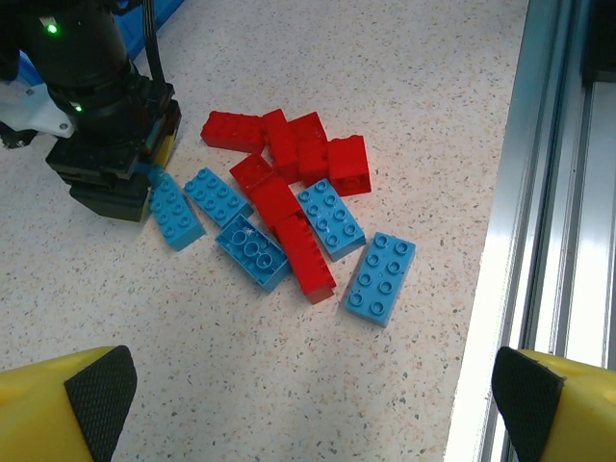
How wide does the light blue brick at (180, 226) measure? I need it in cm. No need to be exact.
~3cm
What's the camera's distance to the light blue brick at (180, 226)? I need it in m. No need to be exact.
~0.33m
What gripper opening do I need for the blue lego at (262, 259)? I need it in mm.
~31mm
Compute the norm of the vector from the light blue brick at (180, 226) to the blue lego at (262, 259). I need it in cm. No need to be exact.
~9cm
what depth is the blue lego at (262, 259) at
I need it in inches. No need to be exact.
~12in
